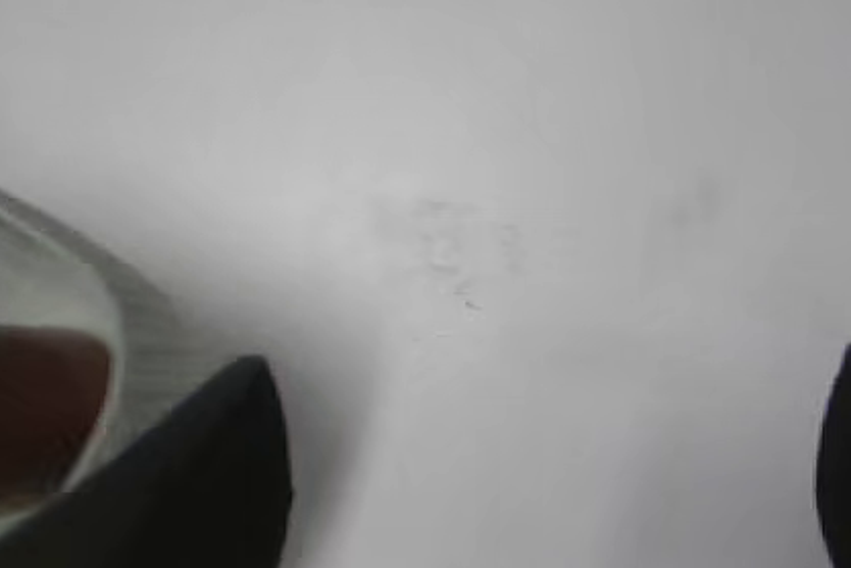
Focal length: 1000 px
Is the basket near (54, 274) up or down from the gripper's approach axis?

down

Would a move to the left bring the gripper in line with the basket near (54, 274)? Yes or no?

Yes

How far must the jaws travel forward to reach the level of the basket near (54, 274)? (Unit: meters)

0.275

